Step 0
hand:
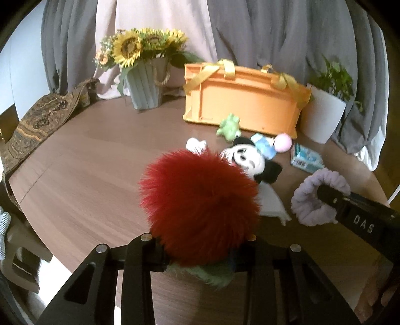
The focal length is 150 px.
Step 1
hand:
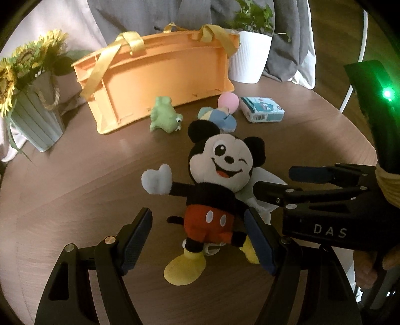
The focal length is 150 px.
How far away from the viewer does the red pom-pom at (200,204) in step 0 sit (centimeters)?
Depth: 7.1 cm.
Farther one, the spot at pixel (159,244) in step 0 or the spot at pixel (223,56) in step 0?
The spot at pixel (223,56) in step 0 is further.
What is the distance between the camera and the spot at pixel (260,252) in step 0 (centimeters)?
Estimated at 6.4 cm.
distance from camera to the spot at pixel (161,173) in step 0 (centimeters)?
Estimated at 7.7 cm.
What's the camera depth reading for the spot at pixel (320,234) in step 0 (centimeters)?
Depth: 14.6 cm.
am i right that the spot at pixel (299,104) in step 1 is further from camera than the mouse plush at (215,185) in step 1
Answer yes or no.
yes
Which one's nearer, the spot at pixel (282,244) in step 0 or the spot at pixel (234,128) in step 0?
The spot at pixel (282,244) in step 0 is nearer.
